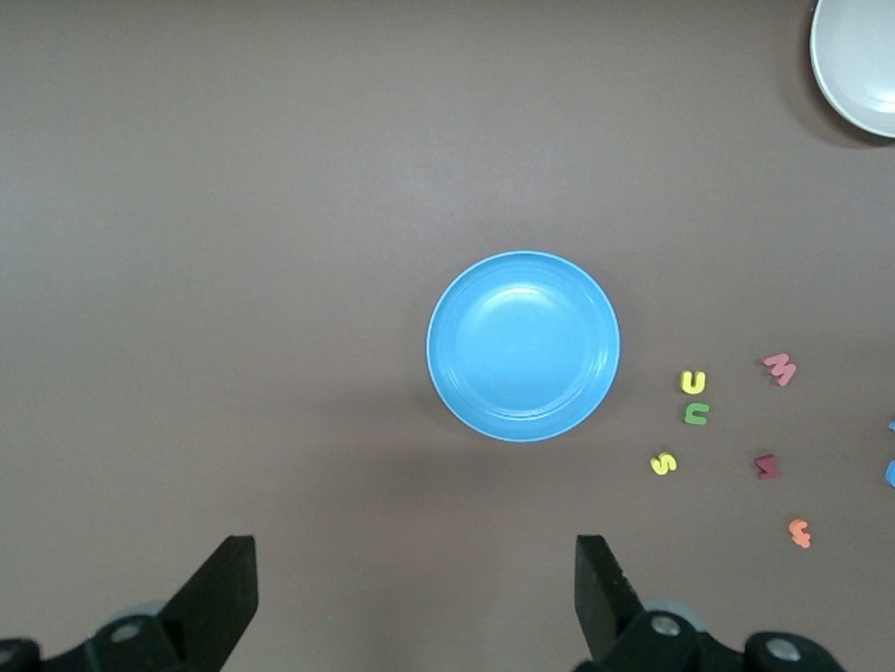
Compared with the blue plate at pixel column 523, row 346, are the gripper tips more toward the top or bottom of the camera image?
bottom
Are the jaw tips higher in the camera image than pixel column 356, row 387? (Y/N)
N
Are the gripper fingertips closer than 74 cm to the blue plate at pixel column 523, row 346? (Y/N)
Y
